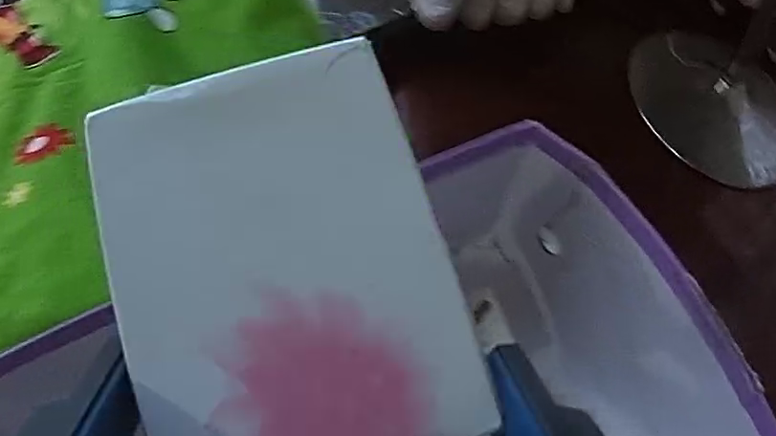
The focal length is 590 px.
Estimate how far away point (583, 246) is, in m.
0.281
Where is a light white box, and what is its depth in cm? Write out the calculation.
Position in the image: (298, 341)
Edges: (119, 328), (439, 231)
Size in the image = √((439 − 119)² + (328 − 231)²) = 334 px
Physical size ≈ 6.4 cm
Depth = focal length × physical size / size in the image = 590 × 6.4 / 334 = 11.3 cm
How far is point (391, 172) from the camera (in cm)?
11.6
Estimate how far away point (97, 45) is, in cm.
32.9
